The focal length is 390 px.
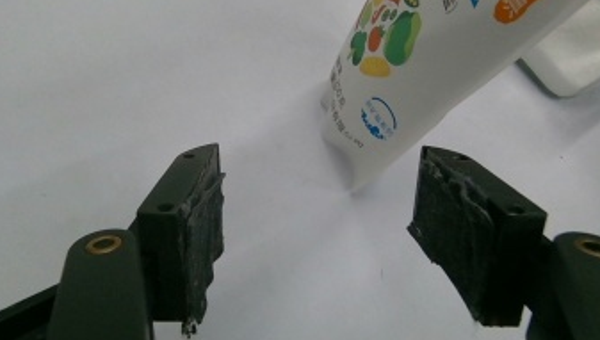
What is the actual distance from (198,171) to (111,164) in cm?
9.2

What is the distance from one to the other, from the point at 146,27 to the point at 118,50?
2.1 centimetres

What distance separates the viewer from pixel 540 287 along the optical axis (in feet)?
0.235

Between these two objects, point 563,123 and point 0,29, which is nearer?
point 0,29

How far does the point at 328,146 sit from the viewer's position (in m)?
0.198

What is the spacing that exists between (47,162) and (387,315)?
156mm

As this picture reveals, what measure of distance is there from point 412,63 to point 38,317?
5.11 inches

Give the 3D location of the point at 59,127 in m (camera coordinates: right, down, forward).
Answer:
(-0.104, -0.018, 0.160)

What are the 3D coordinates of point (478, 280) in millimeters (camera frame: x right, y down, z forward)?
(36, 22, 80)

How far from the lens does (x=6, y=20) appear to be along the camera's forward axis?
0.568 ft

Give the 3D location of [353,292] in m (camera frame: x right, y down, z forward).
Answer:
(0.023, 0.052, 0.166)

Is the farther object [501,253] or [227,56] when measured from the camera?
[227,56]

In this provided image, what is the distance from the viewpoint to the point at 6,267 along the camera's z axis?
5.20 inches

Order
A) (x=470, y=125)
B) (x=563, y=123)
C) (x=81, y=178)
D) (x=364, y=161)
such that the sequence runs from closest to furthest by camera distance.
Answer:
(x=81, y=178)
(x=364, y=161)
(x=470, y=125)
(x=563, y=123)

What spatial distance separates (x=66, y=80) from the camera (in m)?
0.170

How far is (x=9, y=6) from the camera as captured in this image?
17.7 cm

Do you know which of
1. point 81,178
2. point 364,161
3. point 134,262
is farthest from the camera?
point 364,161

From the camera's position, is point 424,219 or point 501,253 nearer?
point 501,253

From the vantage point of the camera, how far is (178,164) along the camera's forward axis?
0.092 meters

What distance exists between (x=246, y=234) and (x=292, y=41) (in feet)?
0.393

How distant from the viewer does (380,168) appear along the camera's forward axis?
0.176 meters

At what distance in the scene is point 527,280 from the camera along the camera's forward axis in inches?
3.00

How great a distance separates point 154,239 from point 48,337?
2.5cm
